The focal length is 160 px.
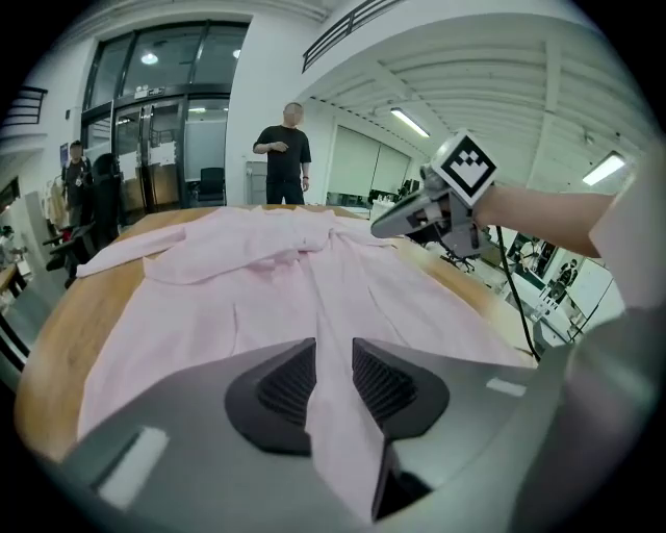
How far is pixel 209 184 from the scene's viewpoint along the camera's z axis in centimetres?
247.6

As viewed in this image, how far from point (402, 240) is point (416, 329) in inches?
16.39

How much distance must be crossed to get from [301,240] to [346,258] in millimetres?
114

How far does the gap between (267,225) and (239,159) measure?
3262mm

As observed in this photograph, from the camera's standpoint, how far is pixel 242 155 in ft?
8.208

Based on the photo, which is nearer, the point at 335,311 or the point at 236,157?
the point at 335,311

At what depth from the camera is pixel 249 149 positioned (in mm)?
2499

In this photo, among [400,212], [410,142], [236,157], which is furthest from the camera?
[410,142]

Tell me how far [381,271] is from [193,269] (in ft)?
1.126

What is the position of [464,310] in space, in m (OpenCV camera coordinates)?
(0.245, 0.087, 0.230)

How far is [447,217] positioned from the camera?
17.9 cm

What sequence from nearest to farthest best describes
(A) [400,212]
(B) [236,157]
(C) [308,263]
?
1. (A) [400,212]
2. (C) [308,263]
3. (B) [236,157]

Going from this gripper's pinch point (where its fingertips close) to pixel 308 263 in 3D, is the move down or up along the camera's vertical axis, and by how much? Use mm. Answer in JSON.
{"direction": "up", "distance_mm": 53}

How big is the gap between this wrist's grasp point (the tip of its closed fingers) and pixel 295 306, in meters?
0.108

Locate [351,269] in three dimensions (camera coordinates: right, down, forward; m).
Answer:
(0.039, 0.011, 0.299)

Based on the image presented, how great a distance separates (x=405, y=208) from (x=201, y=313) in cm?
29.8

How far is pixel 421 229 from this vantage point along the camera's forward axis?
0.230 meters

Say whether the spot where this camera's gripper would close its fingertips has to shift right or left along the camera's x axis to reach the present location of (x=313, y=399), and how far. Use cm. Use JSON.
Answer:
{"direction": "left", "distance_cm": 2.3}

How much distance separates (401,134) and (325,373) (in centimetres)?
563.3

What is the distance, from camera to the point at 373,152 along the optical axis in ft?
13.264

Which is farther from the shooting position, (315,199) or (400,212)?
(315,199)

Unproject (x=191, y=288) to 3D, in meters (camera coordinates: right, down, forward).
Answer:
(-0.201, 0.037, 0.182)

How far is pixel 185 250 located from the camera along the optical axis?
24.5cm

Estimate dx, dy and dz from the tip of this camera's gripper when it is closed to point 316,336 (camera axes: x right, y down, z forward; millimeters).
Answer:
(-24, 30, 58)

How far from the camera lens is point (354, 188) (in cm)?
443.2

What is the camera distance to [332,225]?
0.502m

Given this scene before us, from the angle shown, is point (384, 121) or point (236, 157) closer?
point (236, 157)
